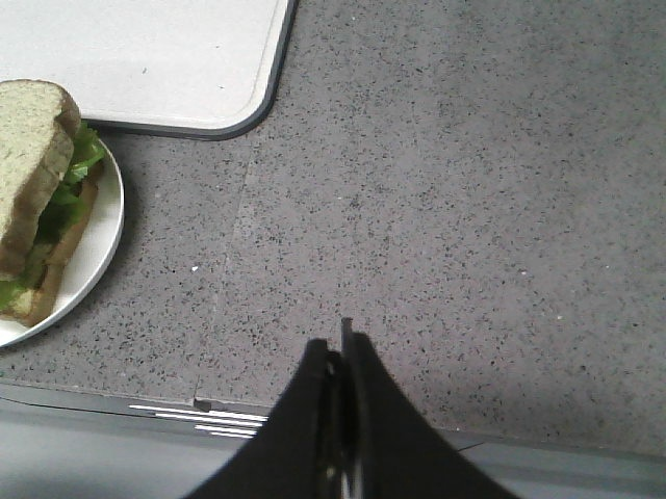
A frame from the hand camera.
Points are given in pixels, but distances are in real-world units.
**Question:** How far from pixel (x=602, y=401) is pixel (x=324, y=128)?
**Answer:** ~26 centimeters

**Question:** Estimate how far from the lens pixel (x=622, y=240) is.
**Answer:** ~34 centimeters

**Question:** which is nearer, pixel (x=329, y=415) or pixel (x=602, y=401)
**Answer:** Pixel (x=329, y=415)

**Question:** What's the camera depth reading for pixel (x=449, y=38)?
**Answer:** ~43 centimeters

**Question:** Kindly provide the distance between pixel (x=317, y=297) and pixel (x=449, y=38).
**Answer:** ~25 centimeters

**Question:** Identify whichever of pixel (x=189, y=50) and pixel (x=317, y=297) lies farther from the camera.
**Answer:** Pixel (x=189, y=50)

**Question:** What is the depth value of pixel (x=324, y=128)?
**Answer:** ~40 centimeters

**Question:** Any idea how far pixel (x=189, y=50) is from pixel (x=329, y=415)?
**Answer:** ~41 centimeters

